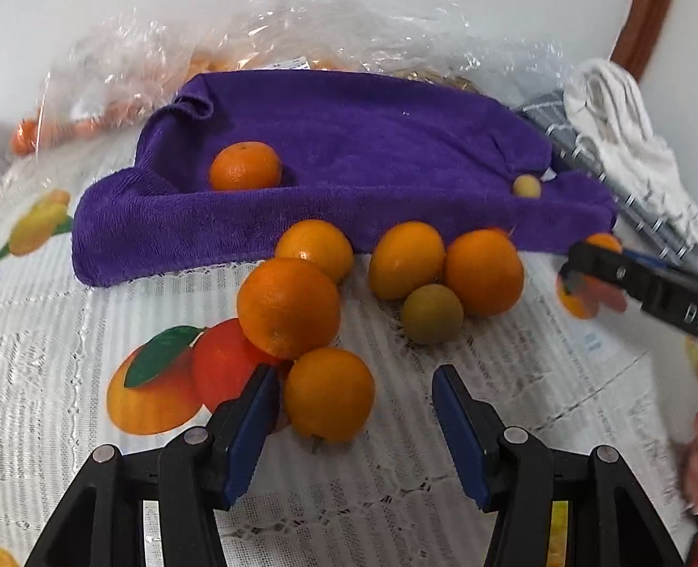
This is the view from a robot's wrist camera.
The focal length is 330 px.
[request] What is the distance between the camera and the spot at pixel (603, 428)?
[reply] 12.3 centimeters
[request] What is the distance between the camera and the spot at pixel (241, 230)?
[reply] 14.4 centimeters
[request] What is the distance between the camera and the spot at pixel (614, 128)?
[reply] 27.6 centimeters
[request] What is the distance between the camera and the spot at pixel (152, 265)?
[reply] 14.1 centimeters
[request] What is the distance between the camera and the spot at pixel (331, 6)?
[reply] 27.5 centimeters
